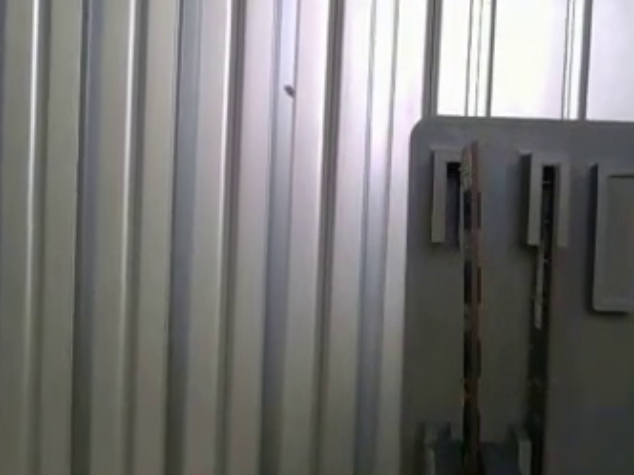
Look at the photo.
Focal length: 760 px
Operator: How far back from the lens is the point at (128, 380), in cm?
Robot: 32.6 centimetres
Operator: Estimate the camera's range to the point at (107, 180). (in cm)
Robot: 32.2 centimetres
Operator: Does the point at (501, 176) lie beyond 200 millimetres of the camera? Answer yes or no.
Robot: yes
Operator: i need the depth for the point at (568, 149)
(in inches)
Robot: 11.4 inches
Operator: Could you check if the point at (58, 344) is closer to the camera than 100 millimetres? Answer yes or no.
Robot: no
